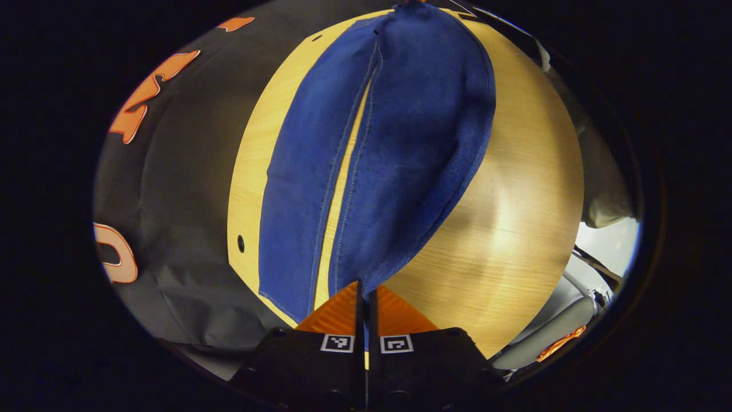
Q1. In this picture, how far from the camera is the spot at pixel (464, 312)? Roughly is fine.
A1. 0.12 metres

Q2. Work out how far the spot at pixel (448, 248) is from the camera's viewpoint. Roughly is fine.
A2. 0.13 metres

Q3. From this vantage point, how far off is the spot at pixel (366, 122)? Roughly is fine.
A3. 0.15 metres

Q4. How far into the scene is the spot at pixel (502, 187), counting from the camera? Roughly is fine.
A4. 0.11 metres

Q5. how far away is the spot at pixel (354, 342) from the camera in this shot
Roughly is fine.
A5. 0.06 metres

